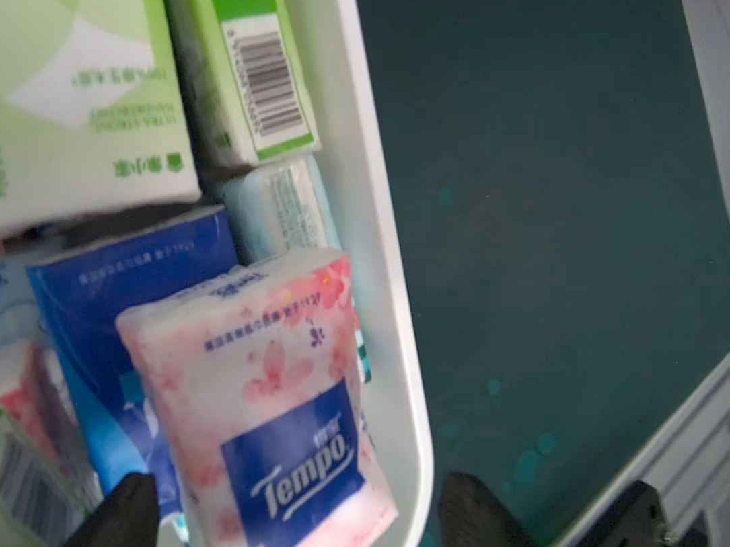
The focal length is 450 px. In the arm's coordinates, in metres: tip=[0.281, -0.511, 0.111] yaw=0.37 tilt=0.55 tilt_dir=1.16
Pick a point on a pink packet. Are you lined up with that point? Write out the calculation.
Pink packet: pixel (276, 385)
Spot straight below the gripper: (290, 485)
Gap right in the image ~ -0.002 m
Gap up in the image ~ 0.021 m
Image right, in the arm's axes = (cos(yaw), sin(yaw)) = (cos(0.37), sin(0.37)) = (0.932, 0.362)
Image up, in the arm's axes = (-sin(yaw), cos(yaw)) = (-0.362, 0.932)
Move = gap right * image right + gap up * image up = -0.002 * (0.932, 0.362) + 0.021 * (-0.362, 0.932) = (-0.009, 0.019) m
Goal = tip + move = (0.281, -0.511) + (-0.009, 0.019) = (0.272, -0.492) m
Distance to move = sqrt((-0.009)**2 + 0.019**2) = 0.021 m
Lined up (within 0.02 m)? 0.021 >= 0.02, so no
